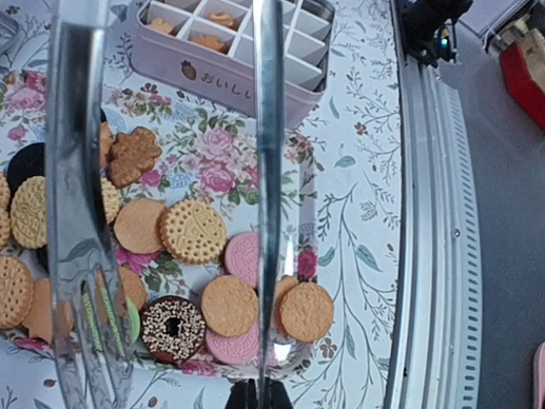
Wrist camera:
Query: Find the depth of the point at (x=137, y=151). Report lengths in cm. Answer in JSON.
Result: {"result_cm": 25.8}
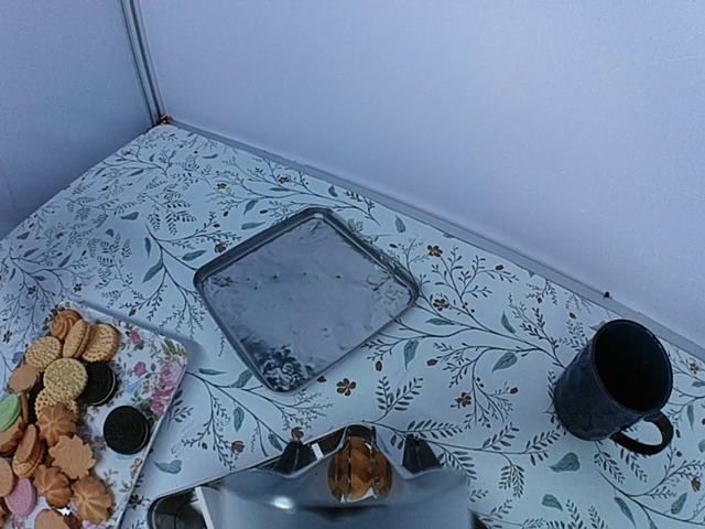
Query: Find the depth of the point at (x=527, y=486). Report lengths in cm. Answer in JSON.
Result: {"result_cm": 25.6}
